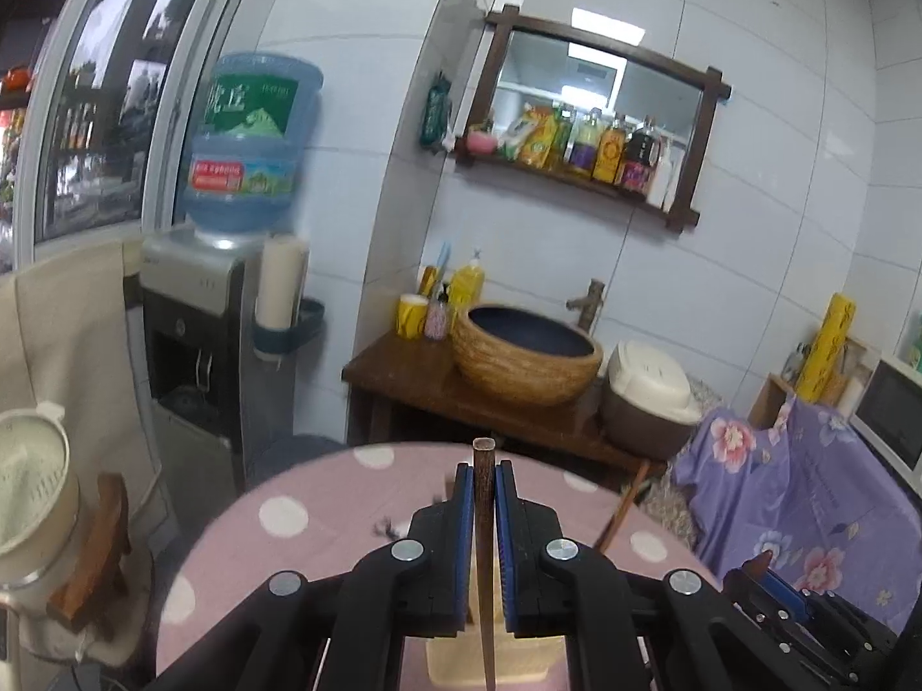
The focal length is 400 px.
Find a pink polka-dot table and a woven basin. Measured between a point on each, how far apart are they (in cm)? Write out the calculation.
Pink polka-dot table: at (303, 521), depth ≈ 46.3 cm
Woven basin: at (526, 353), depth ≈ 83.0 cm
Gap across the image ≈ 40.6 cm
Depth gap = 83.0 - 46.3 = 36.7 cm
Total distance = √(gap across the image² + depth gap²) = √(40.6² + 36.7²) = 54.7 cm
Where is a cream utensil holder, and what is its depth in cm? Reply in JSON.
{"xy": [529, 663], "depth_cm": 31.4}
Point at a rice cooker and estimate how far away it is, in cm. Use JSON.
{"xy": [652, 398], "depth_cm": 76.4}
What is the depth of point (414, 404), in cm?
87.9
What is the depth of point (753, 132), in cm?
87.4
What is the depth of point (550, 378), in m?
0.853
